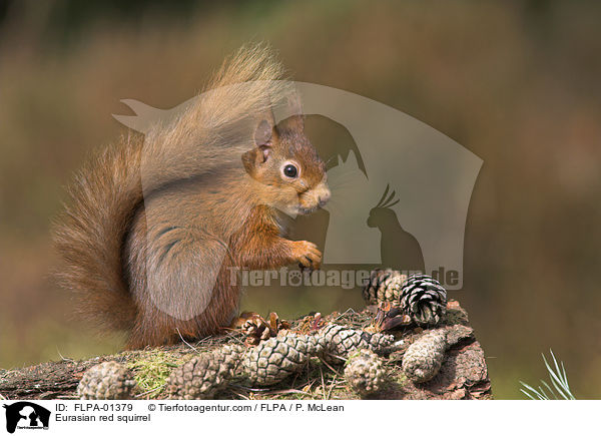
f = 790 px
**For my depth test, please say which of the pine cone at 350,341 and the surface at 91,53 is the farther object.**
the surface at 91,53

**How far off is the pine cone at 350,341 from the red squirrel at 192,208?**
around 154 millimeters

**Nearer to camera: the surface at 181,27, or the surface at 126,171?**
the surface at 126,171

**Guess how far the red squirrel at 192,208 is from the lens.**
around 573 millimeters

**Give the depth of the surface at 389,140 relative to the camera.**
around 662 millimeters

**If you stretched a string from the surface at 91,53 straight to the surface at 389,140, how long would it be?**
around 261 millimeters

